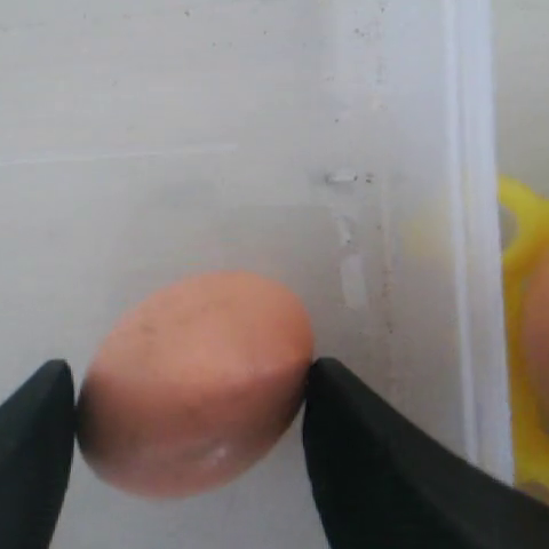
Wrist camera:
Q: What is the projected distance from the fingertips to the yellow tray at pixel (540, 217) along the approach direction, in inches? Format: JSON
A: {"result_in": 1.0}
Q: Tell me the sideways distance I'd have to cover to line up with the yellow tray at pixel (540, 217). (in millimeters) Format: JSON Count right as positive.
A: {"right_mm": 81}
